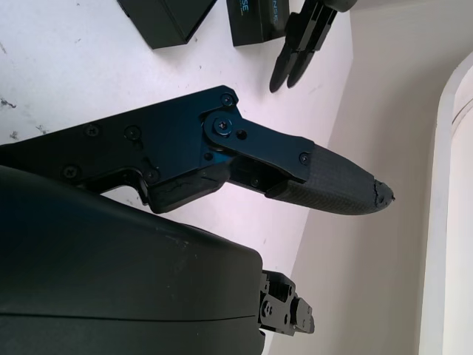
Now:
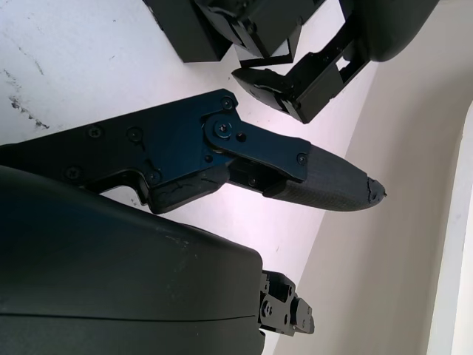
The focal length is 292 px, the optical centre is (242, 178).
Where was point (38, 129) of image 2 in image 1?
[4, 108]
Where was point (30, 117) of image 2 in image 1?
out of view
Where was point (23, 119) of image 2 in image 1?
out of view
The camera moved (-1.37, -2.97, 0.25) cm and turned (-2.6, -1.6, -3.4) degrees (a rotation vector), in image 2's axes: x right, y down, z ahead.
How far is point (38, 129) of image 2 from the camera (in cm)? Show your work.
In image 1: (4, 108)
Lens distortion: small
With the camera's turn undone = (4, 108) rotated by (2.6, 1.6, 3.4) degrees = (19, 82)
Shift in y = 82 - 129 = -47 px
Pixels from centre = 82 - 178 = -96 px
Depth = (focal length · move down - pixels from centre · move ahead) / shift = (292 · (-2.97) - (-96) · 0.25) / (-47) = (-867.24 - (-24)) / (-47) = -843.24 / (-47) = 17.9 cm
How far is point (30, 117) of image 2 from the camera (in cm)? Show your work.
In image 1: out of view, so can't triangulate
Estimated depth ≈ 16.7 cm
